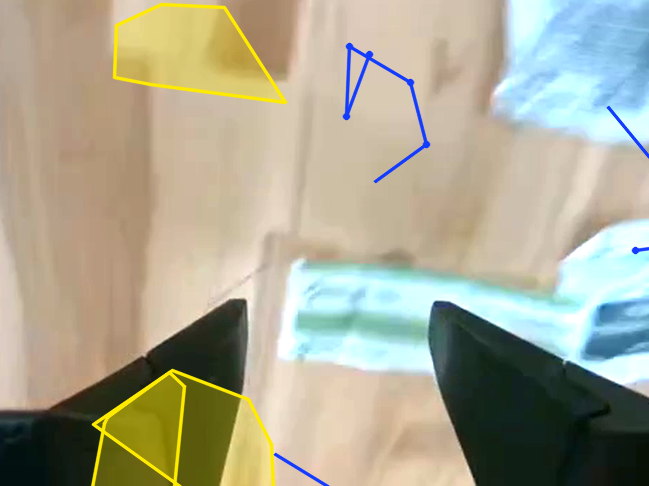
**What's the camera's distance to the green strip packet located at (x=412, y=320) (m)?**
0.136 m

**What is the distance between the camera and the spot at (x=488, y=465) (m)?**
0.081 m

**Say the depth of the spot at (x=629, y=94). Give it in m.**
0.116 m

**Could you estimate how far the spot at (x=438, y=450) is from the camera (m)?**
0.155 m

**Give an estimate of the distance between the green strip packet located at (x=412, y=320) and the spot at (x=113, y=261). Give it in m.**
0.088 m

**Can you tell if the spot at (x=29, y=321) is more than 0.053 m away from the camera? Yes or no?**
yes

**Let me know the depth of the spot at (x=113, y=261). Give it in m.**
0.125 m

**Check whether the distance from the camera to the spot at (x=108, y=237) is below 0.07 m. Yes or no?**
no

